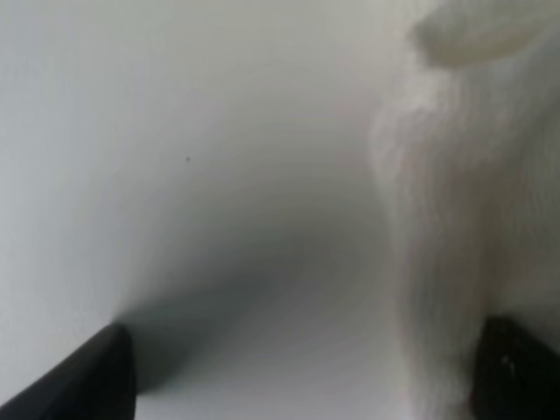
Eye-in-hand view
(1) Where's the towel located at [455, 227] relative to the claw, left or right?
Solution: right
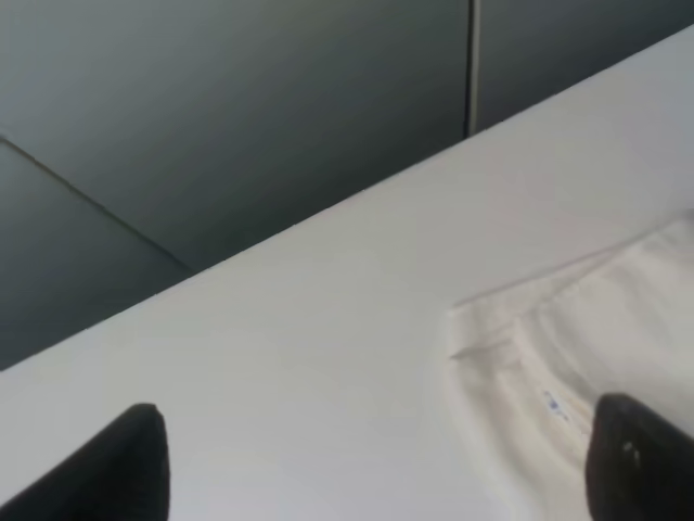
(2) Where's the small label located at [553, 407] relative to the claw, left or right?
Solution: right
